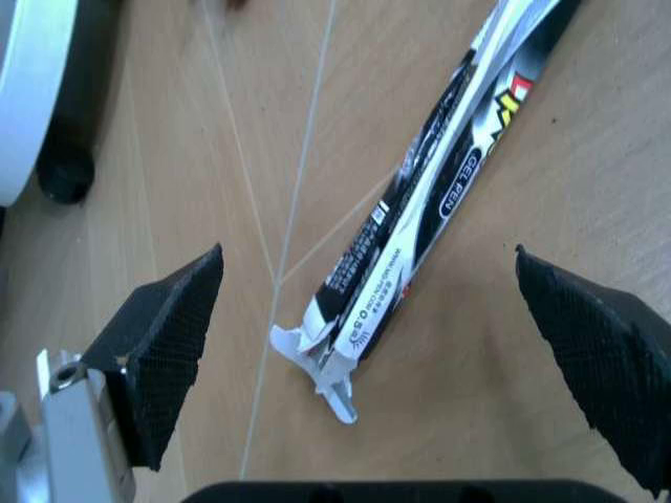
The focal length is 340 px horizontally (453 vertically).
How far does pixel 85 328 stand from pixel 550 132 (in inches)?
20.38

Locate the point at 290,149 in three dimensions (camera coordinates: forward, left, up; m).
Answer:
(0.253, 0.030, 0.058)

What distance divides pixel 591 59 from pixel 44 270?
0.723 metres

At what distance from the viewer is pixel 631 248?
0.453ft

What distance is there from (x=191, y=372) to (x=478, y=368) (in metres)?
0.135

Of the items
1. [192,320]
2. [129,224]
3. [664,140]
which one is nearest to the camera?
[192,320]

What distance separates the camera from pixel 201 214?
1.017 ft

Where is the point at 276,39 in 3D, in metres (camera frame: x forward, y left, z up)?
(0.273, 0.044, 0.129)

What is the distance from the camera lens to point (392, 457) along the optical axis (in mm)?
189

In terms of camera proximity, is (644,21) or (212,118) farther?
(212,118)

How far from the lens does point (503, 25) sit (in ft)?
0.477

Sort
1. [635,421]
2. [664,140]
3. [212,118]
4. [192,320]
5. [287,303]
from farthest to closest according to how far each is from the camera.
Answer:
[212,118]
[287,303]
[664,140]
[192,320]
[635,421]

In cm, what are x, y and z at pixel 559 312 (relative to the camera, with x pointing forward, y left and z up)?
(9.6, -6.5, -1.3)

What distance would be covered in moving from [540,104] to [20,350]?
80.2cm

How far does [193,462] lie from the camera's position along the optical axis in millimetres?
287

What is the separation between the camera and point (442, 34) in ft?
0.630

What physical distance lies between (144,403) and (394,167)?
0.541 ft

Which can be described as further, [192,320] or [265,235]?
[265,235]

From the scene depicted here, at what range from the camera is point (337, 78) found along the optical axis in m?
0.234

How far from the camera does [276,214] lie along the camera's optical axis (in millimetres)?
256

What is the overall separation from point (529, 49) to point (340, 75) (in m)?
0.120

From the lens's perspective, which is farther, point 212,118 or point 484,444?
point 212,118

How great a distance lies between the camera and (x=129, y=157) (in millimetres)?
407
